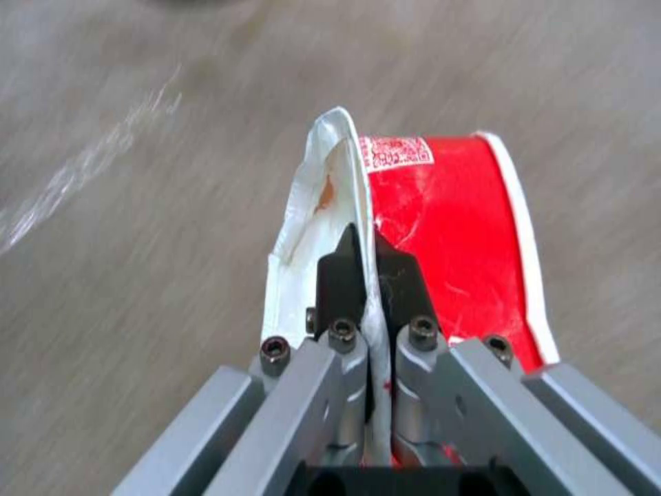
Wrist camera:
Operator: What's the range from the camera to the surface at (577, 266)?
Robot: 26.3cm
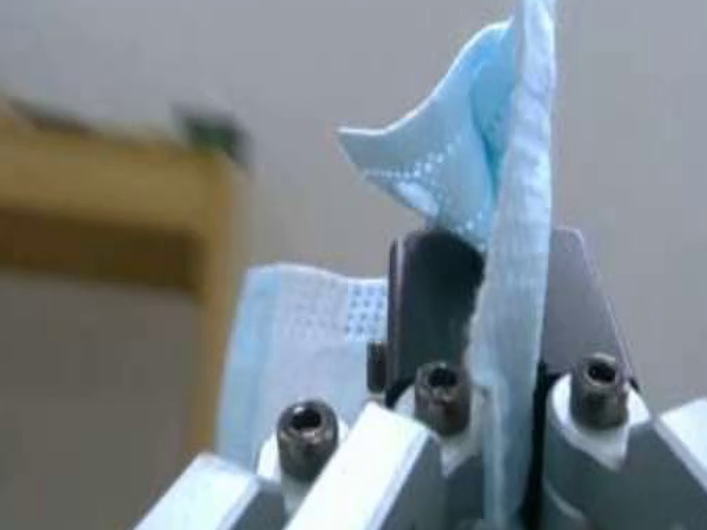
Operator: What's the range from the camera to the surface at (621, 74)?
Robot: 161.7cm
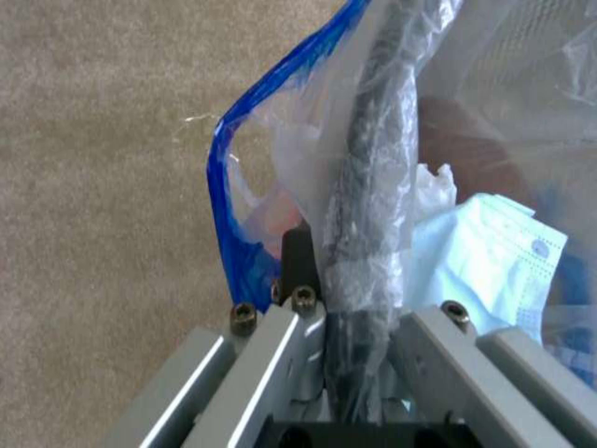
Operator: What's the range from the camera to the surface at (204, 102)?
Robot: 42.3cm
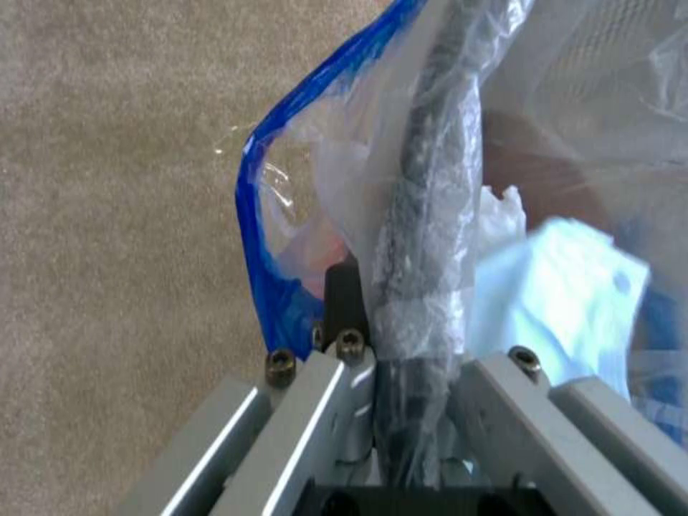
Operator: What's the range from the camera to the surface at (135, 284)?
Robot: 38.4cm
